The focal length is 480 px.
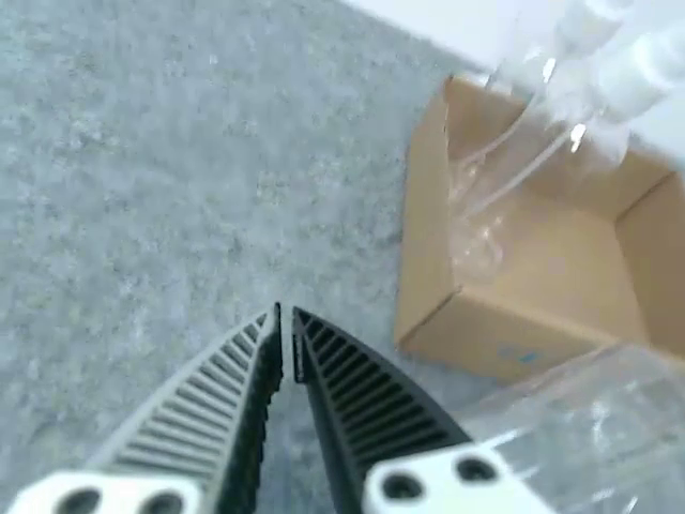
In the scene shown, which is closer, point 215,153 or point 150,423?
point 150,423

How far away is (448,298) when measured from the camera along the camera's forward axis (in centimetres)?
19.2

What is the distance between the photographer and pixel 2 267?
0.641ft

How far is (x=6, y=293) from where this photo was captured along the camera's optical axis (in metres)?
0.189

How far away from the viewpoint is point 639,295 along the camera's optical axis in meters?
0.316

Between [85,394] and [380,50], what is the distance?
34.5 centimetres

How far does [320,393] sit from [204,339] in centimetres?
11.0

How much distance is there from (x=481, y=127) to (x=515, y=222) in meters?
0.067

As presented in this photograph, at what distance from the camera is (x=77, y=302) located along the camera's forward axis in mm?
195

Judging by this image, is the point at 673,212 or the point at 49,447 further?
the point at 673,212

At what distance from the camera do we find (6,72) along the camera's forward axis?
26.4cm

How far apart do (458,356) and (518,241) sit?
0.393 ft

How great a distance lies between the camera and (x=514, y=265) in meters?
0.300

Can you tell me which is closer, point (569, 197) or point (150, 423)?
point (150, 423)

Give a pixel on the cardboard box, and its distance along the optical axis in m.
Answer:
[434,246], 0.228 m

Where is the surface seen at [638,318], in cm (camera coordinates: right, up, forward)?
(18.9, -3.4, 30.8)

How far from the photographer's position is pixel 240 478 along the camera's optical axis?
0.087m

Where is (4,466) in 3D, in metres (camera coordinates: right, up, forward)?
(-0.109, -0.065, 0.155)
